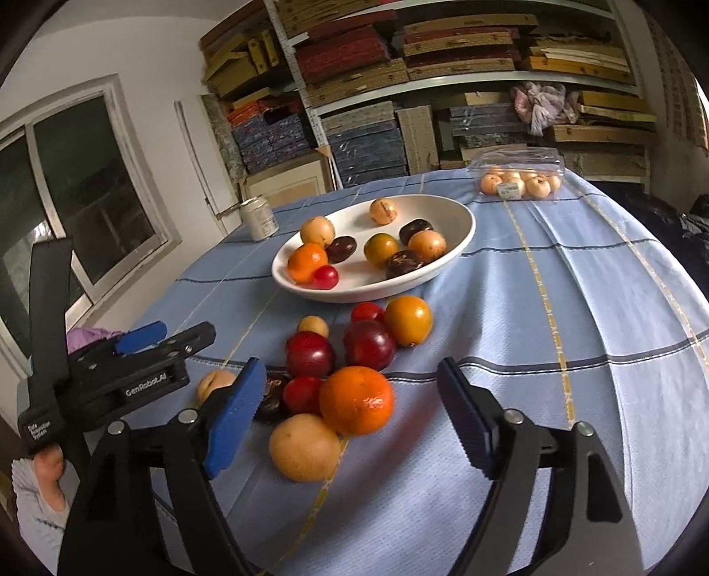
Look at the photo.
How wide is the orange, so I know how far to open the claw (inches)?
About 1.8 inches

Find the depth of the orange. [inches]
About 5.7 inches

